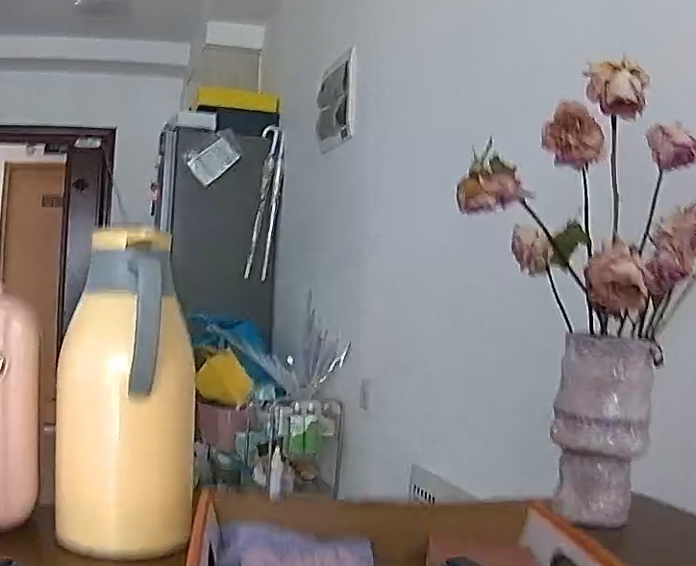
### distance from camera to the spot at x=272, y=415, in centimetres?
238

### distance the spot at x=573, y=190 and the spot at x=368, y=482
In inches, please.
48

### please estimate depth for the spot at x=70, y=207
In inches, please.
183

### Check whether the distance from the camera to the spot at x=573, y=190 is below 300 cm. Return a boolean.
True

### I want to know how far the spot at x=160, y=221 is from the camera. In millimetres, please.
3242

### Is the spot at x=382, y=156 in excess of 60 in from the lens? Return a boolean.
True

